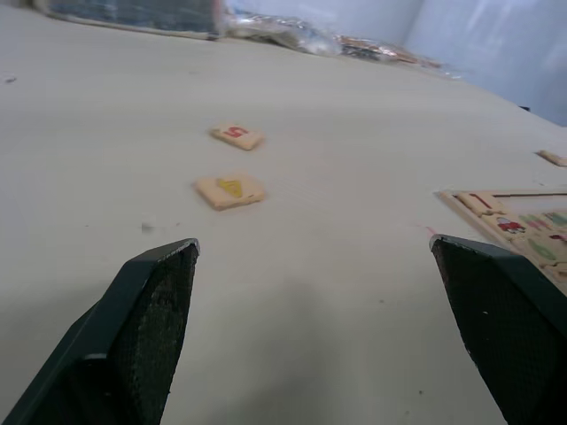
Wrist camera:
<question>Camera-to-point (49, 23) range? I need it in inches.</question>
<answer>16.8 inches.</answer>
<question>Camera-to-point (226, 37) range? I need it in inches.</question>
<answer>23.8 inches.</answer>
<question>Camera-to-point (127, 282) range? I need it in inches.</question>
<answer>2.7 inches.</answer>
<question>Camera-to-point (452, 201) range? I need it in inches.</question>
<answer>11.4 inches.</answer>
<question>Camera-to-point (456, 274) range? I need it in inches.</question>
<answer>3.5 inches.</answer>
